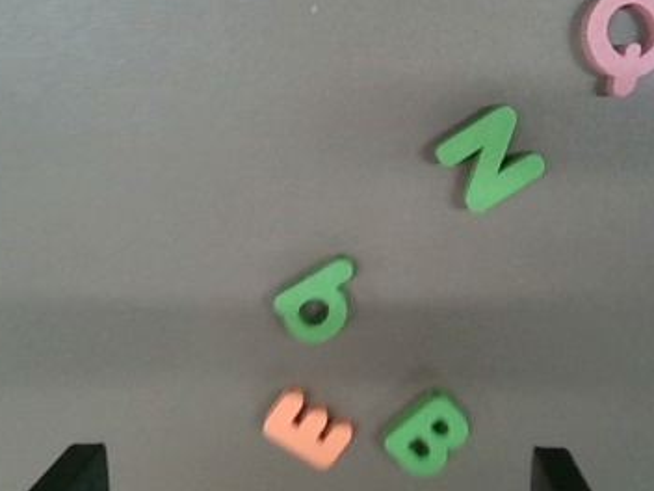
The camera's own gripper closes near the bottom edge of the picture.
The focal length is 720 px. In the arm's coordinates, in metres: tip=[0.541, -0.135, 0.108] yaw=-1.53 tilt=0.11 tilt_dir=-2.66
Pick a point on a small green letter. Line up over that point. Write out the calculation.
Small green letter: pixel (311, 309)
Where the gripper would land: (323, 327)
Error right in the image ≈ -0.004 m
Error up in the image ≈ 0.005 m
Image right, in the arm's axes = (cos(yaw), sin(yaw)) = (cos(-1.53), sin(-1.53)) = (0.041, -0.999)
Image up, in the arm's axes = (-sin(yaw), cos(yaw)) = (0.999, 0.041)
Move = error right × image right + error up × image up = -0.004 × (0.041, -0.999) + 0.005 × (0.999, 0.041) = (0.005, 0.004) m
New position = tip + move = (0.541, -0.135) + (0.005, 0.004) = (0.546, -0.131) m
Length of the move = √(0.005² + 0.004²) = 0.006 m
Lined up before moving (within 0.02 m)? 0.006 < 0.02, so yes
